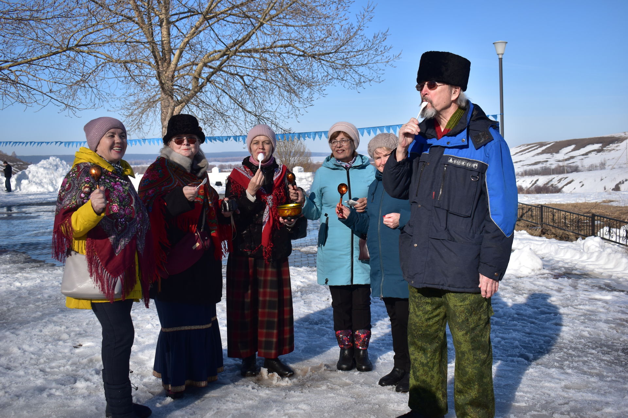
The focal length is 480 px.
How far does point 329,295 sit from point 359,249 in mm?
2252

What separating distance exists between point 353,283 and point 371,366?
0.64 metres

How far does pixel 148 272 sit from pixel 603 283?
5940 mm

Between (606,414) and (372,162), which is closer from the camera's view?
(606,414)

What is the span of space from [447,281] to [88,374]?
8.86 feet

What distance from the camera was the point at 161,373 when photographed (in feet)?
10.4

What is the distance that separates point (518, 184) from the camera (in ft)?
94.6

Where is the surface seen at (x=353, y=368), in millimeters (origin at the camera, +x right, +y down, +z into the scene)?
(303, 1228, 3717)

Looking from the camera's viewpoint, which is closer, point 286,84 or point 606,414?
point 606,414

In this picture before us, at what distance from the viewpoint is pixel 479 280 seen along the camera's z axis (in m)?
2.40

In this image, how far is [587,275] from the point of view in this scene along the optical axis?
6.84 meters

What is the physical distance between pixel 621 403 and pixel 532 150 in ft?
174

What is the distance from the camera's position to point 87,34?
7.80 metres

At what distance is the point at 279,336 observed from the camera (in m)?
3.63

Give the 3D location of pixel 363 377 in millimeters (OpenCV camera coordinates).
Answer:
(364, 1237, 3547)

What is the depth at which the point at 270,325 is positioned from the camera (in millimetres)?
3578

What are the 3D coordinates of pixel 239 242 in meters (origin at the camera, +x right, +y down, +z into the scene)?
(-0.54, 0.24, 3.53)

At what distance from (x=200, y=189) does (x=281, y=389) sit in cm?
150

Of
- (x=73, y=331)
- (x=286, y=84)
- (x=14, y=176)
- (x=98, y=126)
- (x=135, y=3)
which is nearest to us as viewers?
(x=98, y=126)

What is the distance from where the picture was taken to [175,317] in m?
3.16

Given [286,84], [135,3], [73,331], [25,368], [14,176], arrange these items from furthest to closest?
1. [14,176]
2. [286,84]
3. [135,3]
4. [73,331]
5. [25,368]

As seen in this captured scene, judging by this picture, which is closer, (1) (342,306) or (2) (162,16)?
(1) (342,306)

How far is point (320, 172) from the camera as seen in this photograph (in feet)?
12.7
